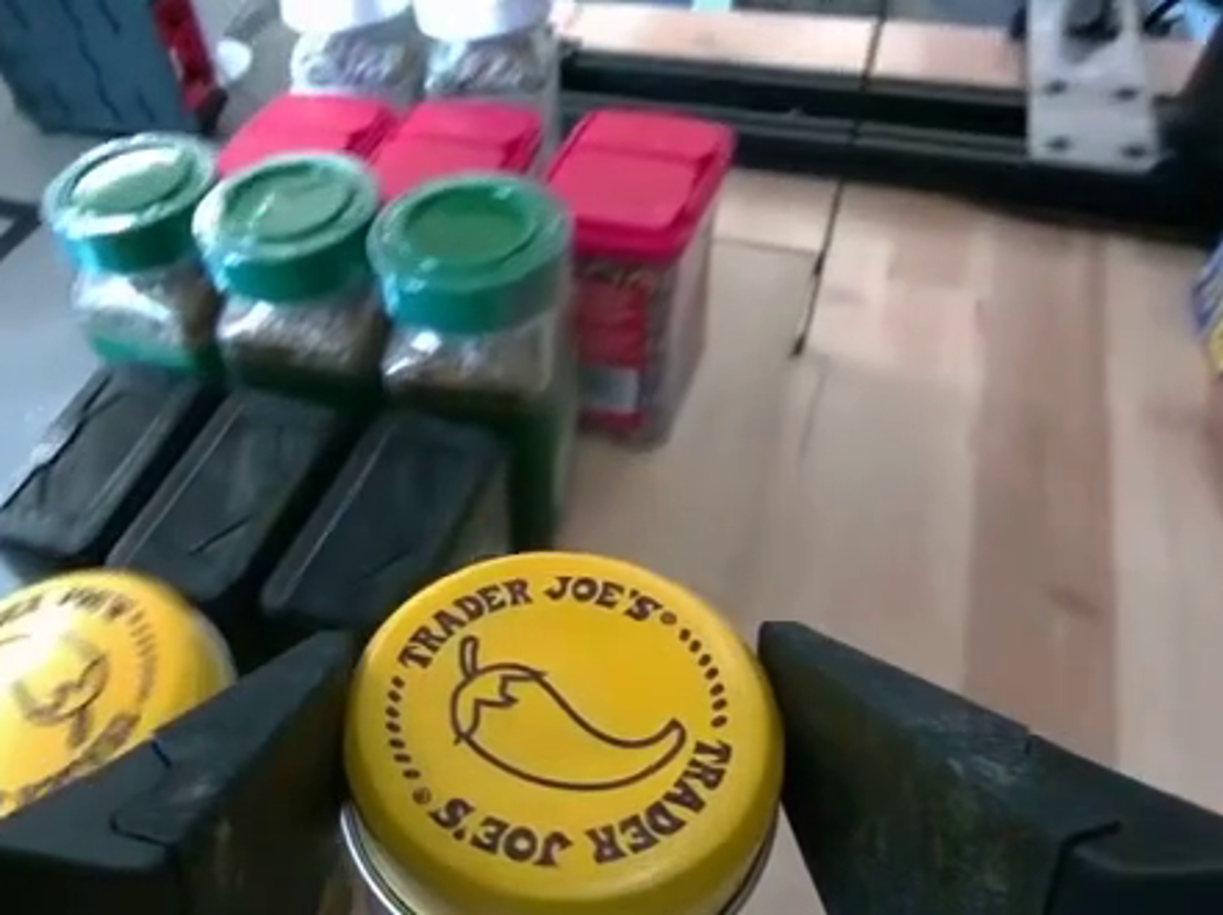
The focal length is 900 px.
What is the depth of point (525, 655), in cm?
9.4
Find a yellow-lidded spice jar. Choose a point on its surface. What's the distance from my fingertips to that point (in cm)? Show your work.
Where the fingertips would meet: at (563, 665), depth ≈ 11.0 cm
Yellow-lidded spice jar: at (564, 733), depth ≈ 8.7 cm
Ahead = object depth - fingertip depth = 8.7 - 11.0 = -2.3 cm
Right of the fingertips ≈ -0.2 cm
Down from the fingertips ≈ 0.3 cm
Distance = √(ahead² + right² + down²) = √((-2.3)² + (-0.2)² + 0.3²) = 2.3 cm
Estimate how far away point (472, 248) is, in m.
0.196
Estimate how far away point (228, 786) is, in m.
0.066
